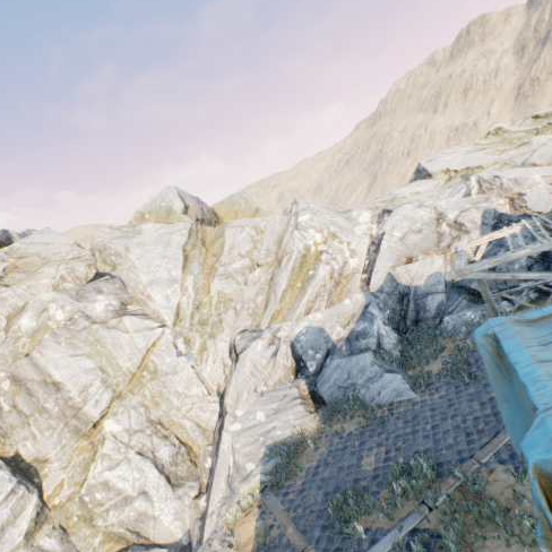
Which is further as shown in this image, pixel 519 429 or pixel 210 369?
pixel 210 369

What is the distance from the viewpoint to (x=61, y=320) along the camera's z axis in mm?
21111

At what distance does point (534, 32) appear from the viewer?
2698 inches

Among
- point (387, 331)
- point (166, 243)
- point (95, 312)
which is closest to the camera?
point (387, 331)

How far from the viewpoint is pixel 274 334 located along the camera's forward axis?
17177 mm

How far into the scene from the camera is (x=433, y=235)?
56.8 feet

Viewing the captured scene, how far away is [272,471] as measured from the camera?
1041 centimetres

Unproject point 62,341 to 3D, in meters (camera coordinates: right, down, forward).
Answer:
(-11.39, 3.45, 20.28)

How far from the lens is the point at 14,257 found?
25.5m

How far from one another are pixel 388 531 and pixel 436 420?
318 cm

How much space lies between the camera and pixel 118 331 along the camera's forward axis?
20.5 m

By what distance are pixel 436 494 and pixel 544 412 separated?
459cm

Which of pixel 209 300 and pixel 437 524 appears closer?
pixel 437 524

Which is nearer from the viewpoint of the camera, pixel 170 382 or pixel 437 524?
pixel 437 524

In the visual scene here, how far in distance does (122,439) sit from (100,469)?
5.10 feet

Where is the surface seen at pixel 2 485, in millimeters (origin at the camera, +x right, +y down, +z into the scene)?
(-12859, 9891, 18261)

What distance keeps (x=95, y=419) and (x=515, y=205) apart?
2328 cm

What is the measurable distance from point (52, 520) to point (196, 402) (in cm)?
859

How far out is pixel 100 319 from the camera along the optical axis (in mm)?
20950

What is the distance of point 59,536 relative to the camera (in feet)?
60.1

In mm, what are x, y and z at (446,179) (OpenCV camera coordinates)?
(12283, -6981, 25138)

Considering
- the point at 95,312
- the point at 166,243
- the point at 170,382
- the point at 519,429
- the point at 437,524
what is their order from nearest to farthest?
the point at 519,429, the point at 437,524, the point at 170,382, the point at 95,312, the point at 166,243

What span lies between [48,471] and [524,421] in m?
22.1
